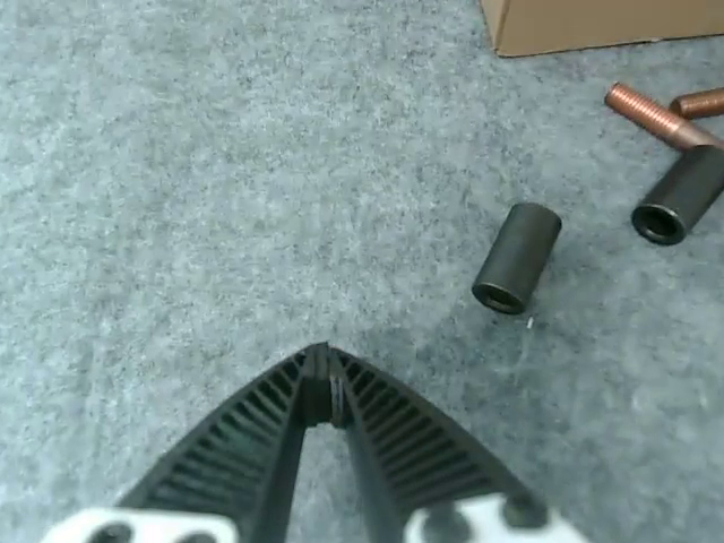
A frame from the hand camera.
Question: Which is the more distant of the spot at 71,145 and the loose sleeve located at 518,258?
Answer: The more distant is the spot at 71,145.

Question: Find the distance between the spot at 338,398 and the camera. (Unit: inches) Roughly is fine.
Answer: 4 in or so.

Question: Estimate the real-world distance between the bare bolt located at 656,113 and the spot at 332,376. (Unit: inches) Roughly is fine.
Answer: Around 6 in.

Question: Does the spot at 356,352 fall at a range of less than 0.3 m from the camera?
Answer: yes

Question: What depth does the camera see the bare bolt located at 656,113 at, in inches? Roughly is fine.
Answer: Around 7 in.

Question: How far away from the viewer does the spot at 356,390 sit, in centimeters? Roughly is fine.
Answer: 11 cm or so.

